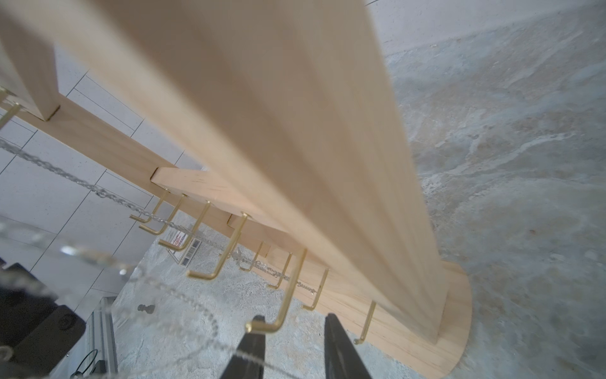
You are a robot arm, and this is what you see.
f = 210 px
Of pixel 117,155 and pixel 389,48, the one farther from the camera is pixel 389,48.
The depth of pixel 495,235 is 19 centimetres.
Pixel 501,142 sits deeper in the scene than pixel 488,235, by 3 centimetres.
As the crow flies, pixel 532,335 to pixel 501,142 is 16 centimetres.
From where the picture was taken, pixel 532,335 is about 15 centimetres away.
From the viewpoint of this photo, pixel 472,178 is 23 centimetres away.
